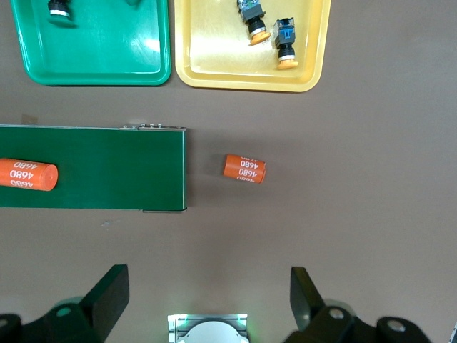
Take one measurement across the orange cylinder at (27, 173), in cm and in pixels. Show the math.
True size ≈ 4.5 cm
Opposite edges: (26, 187), (29, 161)
Size in the image = √((29 − 26)² + (187 − 161)²) = 26 px
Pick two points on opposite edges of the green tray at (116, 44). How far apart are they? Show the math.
True size ≈ 25.1 cm
Opposite edges: (19, 42), (168, 42)
Size in the image = 168 − 19 = 149 px
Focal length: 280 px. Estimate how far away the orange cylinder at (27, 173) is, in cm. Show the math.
Distance from the camera = focal length × true size / size in the image = 280 × 4.5 / 26 = 48.5 cm
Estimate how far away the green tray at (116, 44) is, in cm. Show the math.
Distance from the camera = focal length × true size / size in the image = 280 × 25.1 / 149 = 47.2 cm
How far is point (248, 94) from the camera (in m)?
0.53
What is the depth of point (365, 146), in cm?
57.6
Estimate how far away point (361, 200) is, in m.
0.61
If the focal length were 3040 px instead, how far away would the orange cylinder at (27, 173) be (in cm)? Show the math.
Distance from the camera = focal length × true size / size in the image = 3040 × 4.5 / 26 = 526.2 cm
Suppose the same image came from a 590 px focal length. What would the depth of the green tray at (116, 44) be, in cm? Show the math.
Distance from the camera = focal length × true size / size in the image = 590 × 25.1 / 149 = 99.4 cm
